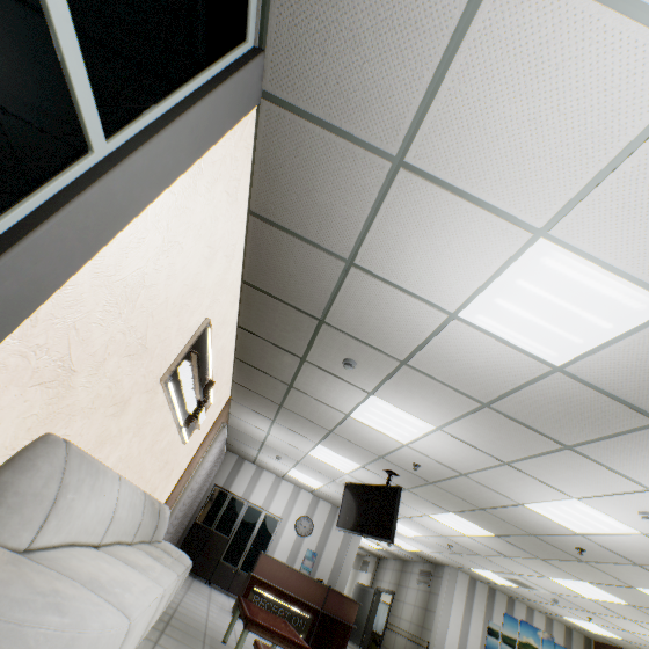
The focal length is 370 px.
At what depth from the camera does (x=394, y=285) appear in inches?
128

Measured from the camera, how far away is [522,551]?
7461 millimetres

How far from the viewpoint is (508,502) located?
584cm

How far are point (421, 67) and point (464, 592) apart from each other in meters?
13.9

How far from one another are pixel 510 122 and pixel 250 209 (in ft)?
6.57

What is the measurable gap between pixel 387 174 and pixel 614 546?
6.55 m

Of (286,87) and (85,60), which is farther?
(286,87)

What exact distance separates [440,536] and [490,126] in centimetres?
975

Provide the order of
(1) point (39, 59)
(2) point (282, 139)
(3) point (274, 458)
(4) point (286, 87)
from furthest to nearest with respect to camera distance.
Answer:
1. (3) point (274, 458)
2. (2) point (282, 139)
3. (4) point (286, 87)
4. (1) point (39, 59)

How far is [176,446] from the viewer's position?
16.3 ft

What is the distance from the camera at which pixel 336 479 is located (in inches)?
349

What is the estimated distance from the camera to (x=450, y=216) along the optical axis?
255cm

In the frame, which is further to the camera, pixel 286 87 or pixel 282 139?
pixel 282 139

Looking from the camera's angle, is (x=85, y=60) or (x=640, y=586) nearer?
(x=85, y=60)

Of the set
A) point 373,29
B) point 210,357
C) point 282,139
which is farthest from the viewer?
point 210,357

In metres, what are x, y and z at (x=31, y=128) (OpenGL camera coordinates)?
(-0.95, 0.64, -1.21)

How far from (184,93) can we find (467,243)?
6.40ft

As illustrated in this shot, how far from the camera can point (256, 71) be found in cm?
222

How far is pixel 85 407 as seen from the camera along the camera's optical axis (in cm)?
217

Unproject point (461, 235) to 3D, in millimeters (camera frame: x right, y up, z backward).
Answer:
(944, 607, -2622)

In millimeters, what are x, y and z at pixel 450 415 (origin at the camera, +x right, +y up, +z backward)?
(1521, -1114, -4512)

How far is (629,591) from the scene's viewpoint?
6769mm

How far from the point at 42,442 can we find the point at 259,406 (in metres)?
5.39
